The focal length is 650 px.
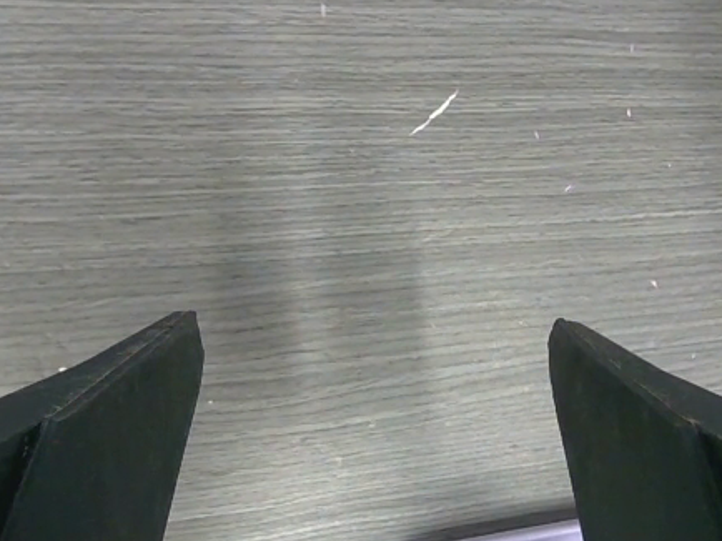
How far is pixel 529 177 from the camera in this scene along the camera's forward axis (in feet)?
0.83

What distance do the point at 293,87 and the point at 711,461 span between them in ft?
0.64

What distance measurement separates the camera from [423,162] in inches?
9.62

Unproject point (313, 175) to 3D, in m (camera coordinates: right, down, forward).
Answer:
(-0.017, -0.034, 0.236)

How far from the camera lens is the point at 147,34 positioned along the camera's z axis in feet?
0.74

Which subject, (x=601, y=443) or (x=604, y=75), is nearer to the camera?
(x=601, y=443)

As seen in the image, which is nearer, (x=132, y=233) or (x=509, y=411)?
(x=132, y=233)

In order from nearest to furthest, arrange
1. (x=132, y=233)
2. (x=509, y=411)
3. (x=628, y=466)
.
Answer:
(x=628, y=466)
(x=132, y=233)
(x=509, y=411)

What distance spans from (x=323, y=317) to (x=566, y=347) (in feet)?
0.38

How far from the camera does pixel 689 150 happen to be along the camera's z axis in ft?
0.87

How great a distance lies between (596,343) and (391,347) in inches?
4.89

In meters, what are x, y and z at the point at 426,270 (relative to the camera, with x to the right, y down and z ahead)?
(0.025, 0.000, 0.244)

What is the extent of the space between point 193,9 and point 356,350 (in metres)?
0.13

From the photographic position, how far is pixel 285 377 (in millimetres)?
234

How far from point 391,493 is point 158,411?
0.453ft

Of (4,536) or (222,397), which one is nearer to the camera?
(4,536)

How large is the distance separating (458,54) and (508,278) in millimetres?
88

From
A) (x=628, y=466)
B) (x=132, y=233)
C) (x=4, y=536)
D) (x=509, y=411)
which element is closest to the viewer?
(x=4, y=536)

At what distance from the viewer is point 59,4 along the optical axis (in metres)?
0.22

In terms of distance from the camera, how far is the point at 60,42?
22.0 cm

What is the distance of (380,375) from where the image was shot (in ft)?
0.79

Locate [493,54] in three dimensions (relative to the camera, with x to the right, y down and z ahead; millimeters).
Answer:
(52, -84, 250)

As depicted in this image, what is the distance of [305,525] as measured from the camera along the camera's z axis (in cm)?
23.5
